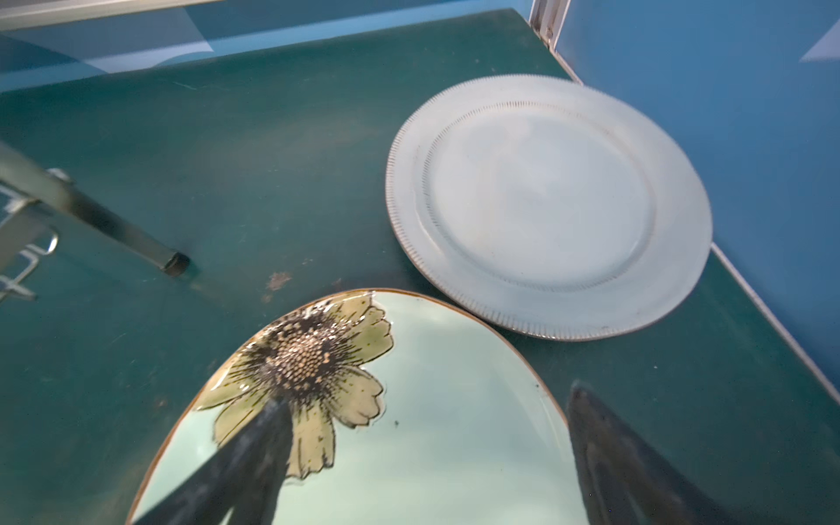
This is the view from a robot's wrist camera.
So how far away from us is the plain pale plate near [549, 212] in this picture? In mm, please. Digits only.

221

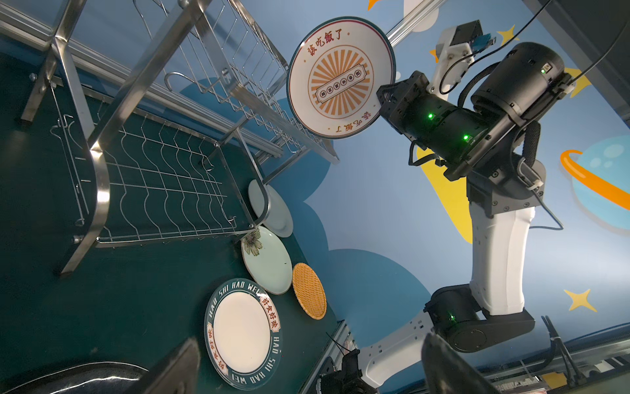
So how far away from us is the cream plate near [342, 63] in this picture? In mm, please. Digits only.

403

